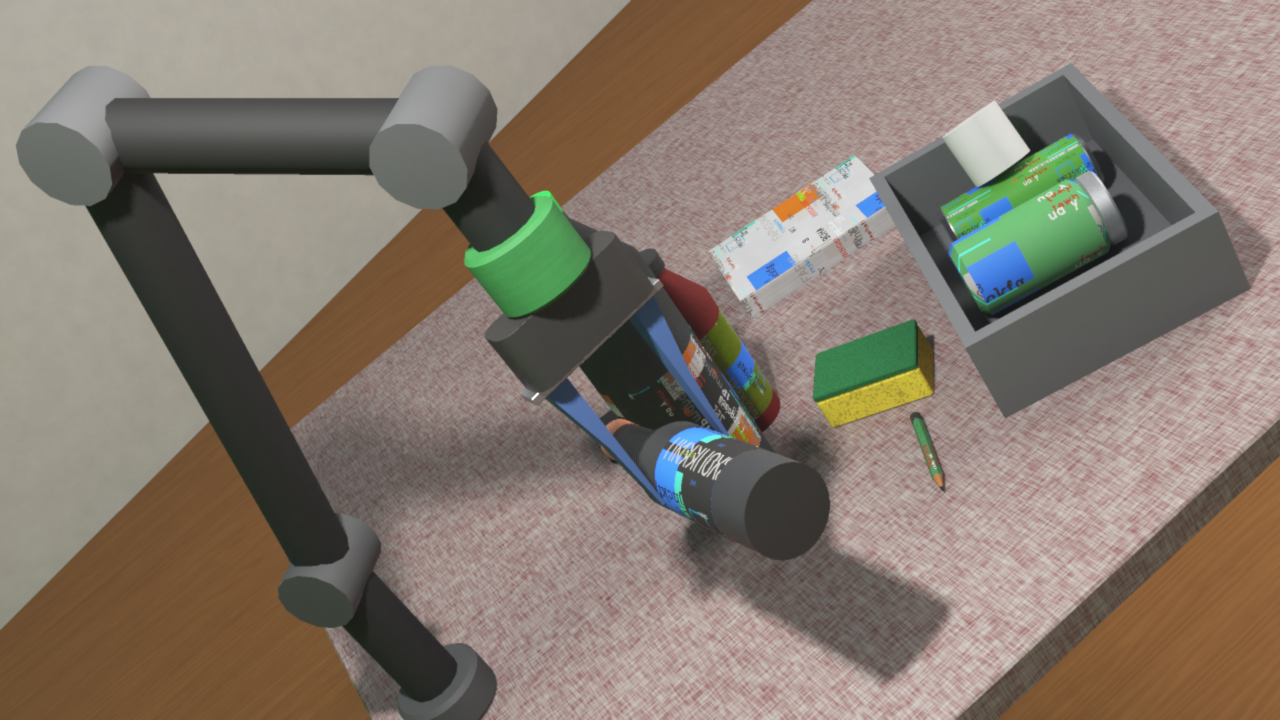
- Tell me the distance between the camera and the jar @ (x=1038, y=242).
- The depth at the jar @ (x=1038, y=242) is 1.2m.
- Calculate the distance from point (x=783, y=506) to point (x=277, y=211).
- Straight-line distance, point (x=783, y=506) to point (x=277, y=211): 3.3m.
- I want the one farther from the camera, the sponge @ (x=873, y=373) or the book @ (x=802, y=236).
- Of the sponge @ (x=873, y=373) and the book @ (x=802, y=236), the one sitting further away is the book.
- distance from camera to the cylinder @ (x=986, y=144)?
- The z-distance from the camera to the cylinder @ (x=986, y=144) is 1.3m.
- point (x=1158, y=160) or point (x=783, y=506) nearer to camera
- Between point (x=1158, y=160) and point (x=783, y=506), the one more in the foreground is point (x=783, y=506).
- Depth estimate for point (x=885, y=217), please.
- In camera coordinates, point (x=885, y=217) has a depth of 1.4m.
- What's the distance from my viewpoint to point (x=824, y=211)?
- The distance from the camera to point (x=824, y=211) is 1.5m.
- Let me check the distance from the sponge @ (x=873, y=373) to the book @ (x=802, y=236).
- The sponge @ (x=873, y=373) and the book @ (x=802, y=236) are 0.3m apart.
